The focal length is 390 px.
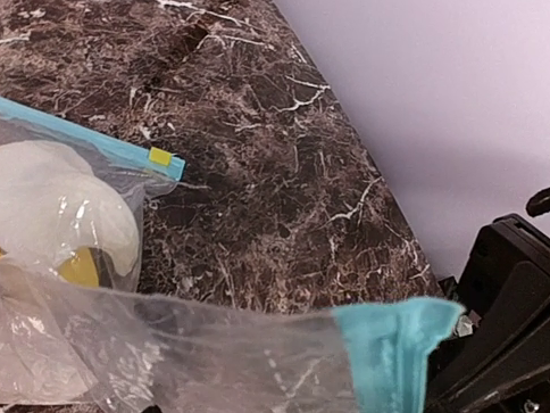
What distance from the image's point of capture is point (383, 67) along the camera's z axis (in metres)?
0.641

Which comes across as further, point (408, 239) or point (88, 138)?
point (408, 239)

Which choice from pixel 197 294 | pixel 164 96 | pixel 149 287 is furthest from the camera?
pixel 164 96

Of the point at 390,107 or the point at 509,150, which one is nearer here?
the point at 509,150

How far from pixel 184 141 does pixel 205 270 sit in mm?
124

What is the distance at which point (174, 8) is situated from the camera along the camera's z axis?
433 mm

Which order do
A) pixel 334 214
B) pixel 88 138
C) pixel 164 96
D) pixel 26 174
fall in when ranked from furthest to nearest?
pixel 334 214, pixel 164 96, pixel 88 138, pixel 26 174

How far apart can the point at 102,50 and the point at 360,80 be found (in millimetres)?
475

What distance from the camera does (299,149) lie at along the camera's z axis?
48.6 centimetres

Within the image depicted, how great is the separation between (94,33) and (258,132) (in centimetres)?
21.2

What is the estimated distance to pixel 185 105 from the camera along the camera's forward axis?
1.244ft

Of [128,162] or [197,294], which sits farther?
[197,294]

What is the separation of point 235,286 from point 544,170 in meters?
0.523

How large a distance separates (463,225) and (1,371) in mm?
674

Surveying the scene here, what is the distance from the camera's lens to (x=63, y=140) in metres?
0.212

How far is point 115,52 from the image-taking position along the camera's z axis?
34.0cm

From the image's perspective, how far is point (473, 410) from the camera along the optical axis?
0.097 meters

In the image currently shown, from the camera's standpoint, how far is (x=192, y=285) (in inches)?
11.82

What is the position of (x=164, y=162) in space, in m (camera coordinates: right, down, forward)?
(-0.073, -0.030, 0.251)

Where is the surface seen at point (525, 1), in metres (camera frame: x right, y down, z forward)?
(0.391, -0.329, 0.469)

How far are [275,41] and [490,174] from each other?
1.350 feet

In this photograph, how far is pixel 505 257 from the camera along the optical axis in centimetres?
14.0

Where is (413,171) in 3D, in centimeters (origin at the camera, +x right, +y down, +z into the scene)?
(24.4, -6.4, 66.1)
